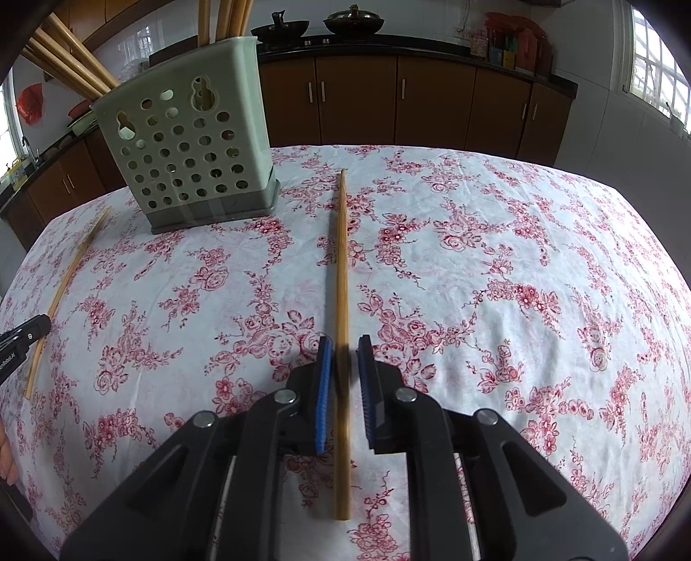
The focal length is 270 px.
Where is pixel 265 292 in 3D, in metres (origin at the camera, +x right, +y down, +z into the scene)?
(-0.047, 0.006, 0.154)

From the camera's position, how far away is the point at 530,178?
26.2 cm

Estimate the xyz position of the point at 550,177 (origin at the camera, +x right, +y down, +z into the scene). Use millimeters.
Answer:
(299, -152, 276)

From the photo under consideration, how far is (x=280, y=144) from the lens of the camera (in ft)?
3.927

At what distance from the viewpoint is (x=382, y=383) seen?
0.291ft

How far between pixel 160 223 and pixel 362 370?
0.220 m

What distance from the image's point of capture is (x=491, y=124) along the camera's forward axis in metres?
1.103

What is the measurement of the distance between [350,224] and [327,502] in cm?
17.5

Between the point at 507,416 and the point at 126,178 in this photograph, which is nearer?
the point at 507,416

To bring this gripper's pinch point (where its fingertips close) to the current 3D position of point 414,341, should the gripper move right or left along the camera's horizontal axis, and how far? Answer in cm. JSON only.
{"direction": "right", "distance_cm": 3.5}

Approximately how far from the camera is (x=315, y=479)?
89 mm

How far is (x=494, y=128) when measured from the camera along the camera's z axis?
111.6 cm

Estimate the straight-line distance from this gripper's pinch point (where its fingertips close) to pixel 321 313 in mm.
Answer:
28

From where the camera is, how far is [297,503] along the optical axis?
3.22 inches

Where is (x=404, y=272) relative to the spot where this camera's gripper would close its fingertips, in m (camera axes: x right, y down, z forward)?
(0.036, -0.042, 0.033)

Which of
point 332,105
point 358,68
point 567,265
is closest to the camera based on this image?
point 567,265

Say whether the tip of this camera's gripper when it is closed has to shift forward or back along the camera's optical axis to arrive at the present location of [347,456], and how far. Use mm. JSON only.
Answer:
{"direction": "back", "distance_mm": 35}

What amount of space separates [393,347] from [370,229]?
0.301 ft

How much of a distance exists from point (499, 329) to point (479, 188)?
164 mm

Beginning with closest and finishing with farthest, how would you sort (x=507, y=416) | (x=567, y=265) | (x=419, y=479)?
(x=419, y=479)
(x=507, y=416)
(x=567, y=265)

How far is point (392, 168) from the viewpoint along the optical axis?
25.1 centimetres

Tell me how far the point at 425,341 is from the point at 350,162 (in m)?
0.206

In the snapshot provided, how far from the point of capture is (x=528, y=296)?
0.145 meters

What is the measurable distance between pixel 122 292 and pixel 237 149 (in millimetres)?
143

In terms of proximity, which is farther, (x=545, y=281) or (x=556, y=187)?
(x=556, y=187)

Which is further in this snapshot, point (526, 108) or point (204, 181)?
point (526, 108)

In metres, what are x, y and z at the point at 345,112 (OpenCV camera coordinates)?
(0.006, -0.812, 1.089)
